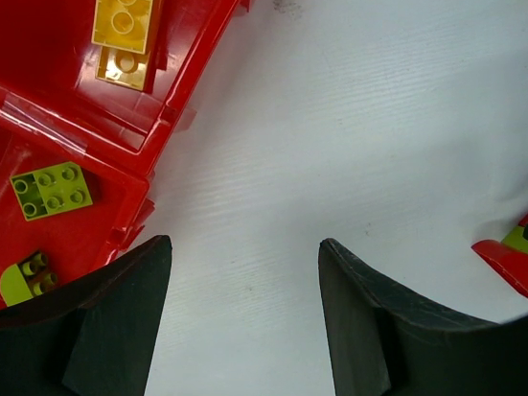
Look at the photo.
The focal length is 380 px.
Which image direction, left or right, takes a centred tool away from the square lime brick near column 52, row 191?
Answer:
Right.
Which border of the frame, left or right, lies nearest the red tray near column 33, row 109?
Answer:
Left.
